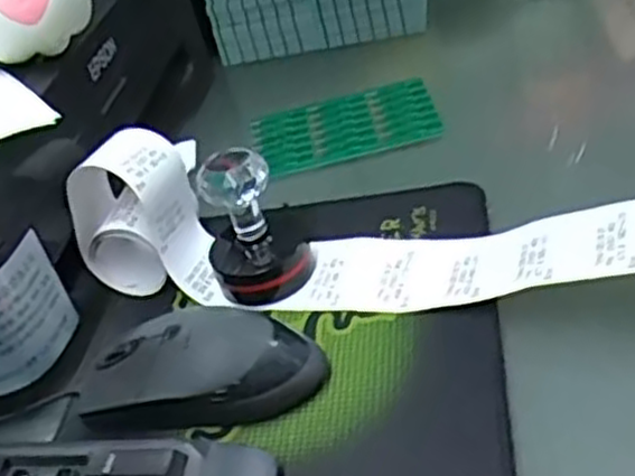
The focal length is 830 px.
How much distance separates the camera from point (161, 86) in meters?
0.604

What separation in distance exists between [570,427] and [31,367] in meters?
0.252

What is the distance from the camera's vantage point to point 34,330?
40.2 cm

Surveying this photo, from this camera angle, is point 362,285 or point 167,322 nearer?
point 167,322

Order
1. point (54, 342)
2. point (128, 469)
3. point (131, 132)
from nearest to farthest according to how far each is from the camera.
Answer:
point (128, 469) < point (54, 342) < point (131, 132)

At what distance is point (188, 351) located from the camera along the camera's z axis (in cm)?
36.6

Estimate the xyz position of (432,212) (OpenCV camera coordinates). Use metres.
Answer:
(0.065, -0.015, 0.466)

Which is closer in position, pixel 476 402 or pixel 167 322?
pixel 476 402

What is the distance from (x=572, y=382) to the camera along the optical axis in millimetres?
342

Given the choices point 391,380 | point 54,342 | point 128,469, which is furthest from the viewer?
point 54,342

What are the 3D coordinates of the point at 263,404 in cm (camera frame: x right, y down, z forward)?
(-2.4, 7.3, 36.7)

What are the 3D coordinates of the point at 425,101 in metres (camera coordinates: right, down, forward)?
(0.074, -0.094, 0.570)

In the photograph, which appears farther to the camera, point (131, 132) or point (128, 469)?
point (131, 132)

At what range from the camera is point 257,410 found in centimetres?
36.7

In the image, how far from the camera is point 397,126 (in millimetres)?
555

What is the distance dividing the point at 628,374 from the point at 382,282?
5.28 inches

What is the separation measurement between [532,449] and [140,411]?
0.554 ft

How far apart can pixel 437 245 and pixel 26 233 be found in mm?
208

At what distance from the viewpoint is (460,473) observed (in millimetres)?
323

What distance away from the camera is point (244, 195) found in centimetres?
42.7

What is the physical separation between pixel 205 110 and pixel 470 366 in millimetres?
393

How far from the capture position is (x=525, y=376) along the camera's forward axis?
35.4 cm

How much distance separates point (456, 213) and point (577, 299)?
0.110 meters
